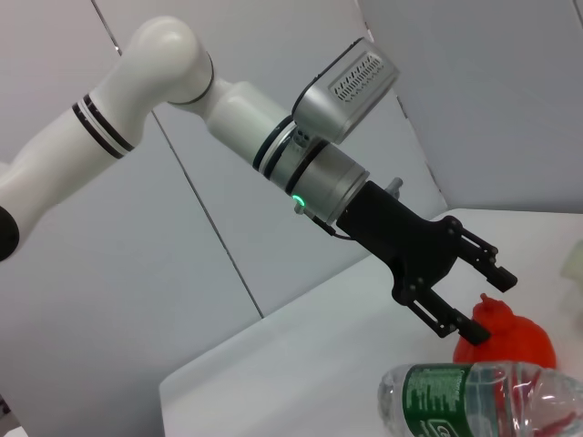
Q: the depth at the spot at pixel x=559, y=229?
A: approximately 0.711 m
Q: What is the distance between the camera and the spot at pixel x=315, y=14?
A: approximately 0.935 m
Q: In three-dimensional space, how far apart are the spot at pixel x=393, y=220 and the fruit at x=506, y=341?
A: approximately 0.134 m
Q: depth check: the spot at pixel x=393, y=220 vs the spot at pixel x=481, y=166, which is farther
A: the spot at pixel x=481, y=166
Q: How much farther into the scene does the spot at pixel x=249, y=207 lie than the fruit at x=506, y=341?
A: approximately 0.466 m
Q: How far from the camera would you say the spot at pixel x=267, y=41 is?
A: approximately 0.911 m
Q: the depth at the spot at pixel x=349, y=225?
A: approximately 0.467 m
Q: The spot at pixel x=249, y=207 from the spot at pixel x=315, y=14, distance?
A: approximately 0.345 m
